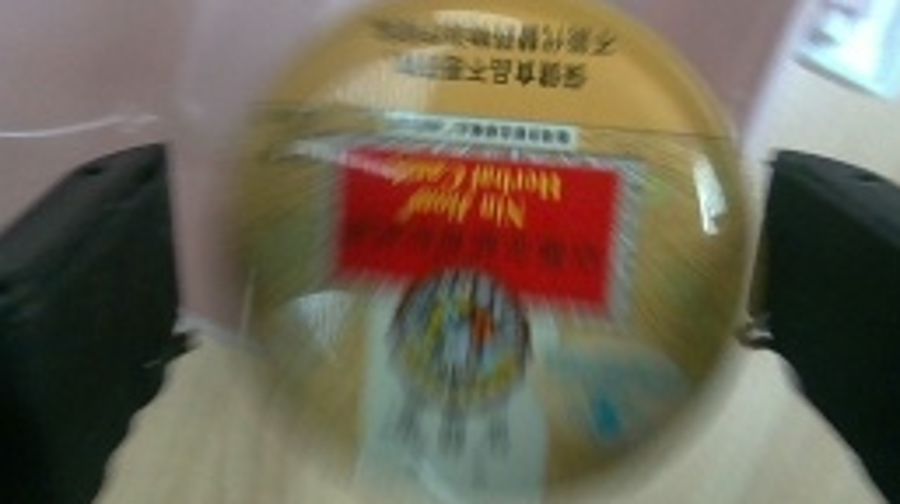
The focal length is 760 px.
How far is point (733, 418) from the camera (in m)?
0.258
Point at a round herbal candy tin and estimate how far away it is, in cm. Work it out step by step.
Location: (492, 201)
Edge pixels: (239, 245), (744, 245)
Size in pixels = 744 - 239 = 505 px
Real size ~ 6.1 cm
Distance = focal length * real size / size in pixels = 760 * 6.1 / 505 = 9.2 cm
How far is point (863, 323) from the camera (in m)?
0.078
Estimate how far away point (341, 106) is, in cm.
9.2
